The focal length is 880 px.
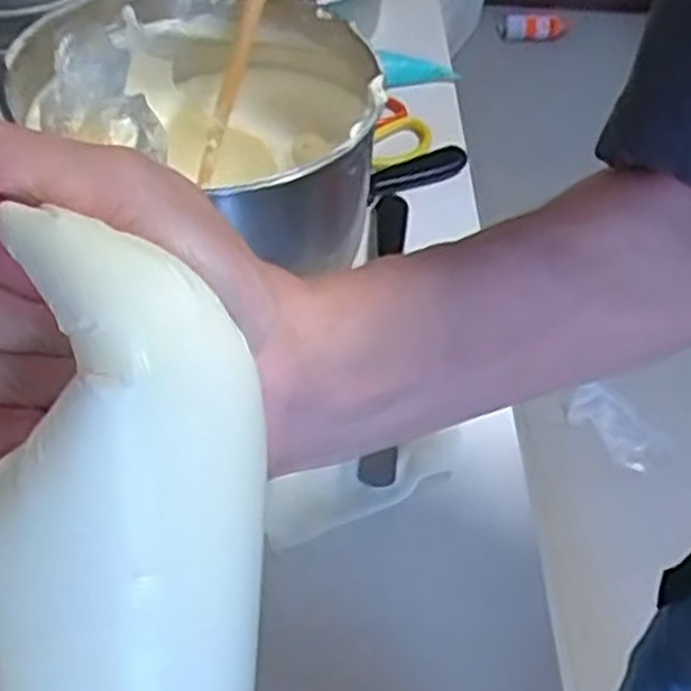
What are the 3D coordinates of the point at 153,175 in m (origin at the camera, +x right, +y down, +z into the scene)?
(-0.051, -0.045, 0.234)

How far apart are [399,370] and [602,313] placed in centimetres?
9.2

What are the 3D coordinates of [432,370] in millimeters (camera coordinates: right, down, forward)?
(28, 8, 285)

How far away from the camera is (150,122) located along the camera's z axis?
27.0 cm

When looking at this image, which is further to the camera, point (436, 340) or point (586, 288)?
point (586, 288)

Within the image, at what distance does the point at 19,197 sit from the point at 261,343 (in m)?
0.07

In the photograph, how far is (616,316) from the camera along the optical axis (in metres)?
0.32

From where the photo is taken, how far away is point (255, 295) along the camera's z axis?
0.767 ft

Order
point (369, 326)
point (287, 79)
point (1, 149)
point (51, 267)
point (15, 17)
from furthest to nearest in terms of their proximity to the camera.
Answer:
point (15, 17) > point (287, 79) > point (369, 326) > point (1, 149) > point (51, 267)

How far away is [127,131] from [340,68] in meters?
0.41

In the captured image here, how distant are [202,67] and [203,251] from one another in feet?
1.57

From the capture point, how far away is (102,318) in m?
0.19

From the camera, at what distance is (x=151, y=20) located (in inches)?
24.57

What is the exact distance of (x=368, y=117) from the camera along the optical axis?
52.8 centimetres

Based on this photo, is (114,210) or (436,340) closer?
(114,210)

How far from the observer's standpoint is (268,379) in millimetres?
236

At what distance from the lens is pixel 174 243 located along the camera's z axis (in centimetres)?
22.3

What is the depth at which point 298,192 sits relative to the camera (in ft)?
1.64

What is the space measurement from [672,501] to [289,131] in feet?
3.94

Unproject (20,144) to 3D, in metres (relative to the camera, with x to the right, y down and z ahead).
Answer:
(-0.083, -0.052, 0.229)

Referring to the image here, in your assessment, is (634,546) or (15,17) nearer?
(15,17)

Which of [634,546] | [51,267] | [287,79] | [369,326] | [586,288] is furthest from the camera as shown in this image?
[634,546]

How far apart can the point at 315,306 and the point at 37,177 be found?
7.9 centimetres
